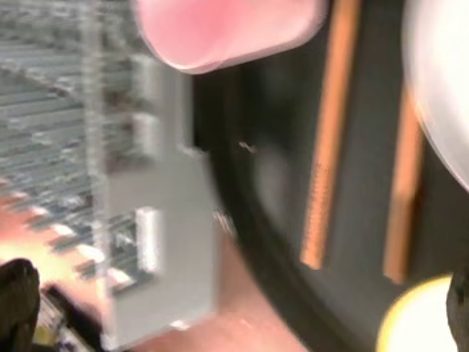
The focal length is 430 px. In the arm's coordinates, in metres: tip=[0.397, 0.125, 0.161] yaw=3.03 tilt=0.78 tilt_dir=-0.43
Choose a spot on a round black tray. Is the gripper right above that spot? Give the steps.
Round black tray: pixel (258, 97)
Spot straight below the gripper: (459, 155)
Offset right in the picture: about -0.137 m
Offset up in the picture: about 0.012 m
Picture right, in the arm's axes = (cos(yaw), sin(yaw)) = (cos(3.03), sin(3.03)) = (-0.994, 0.111)
Picture up, in the arm's axes = (-sin(yaw), cos(yaw)) = (-0.111, -0.994)
Move = offset right * picture right + offset up * picture up = -0.137 * (-0.994, 0.111) + 0.012 * (-0.111, -0.994) = (0.135, -0.027) m
New position = tip + move = (0.397, 0.125) + (0.135, -0.027) = (0.532, 0.098) m
Length of the move = sqrt(0.135^2 + (-0.027)^2) = 0.138 m
Lined up (within 0.02 m)? 0.138 >= 0.02, so no
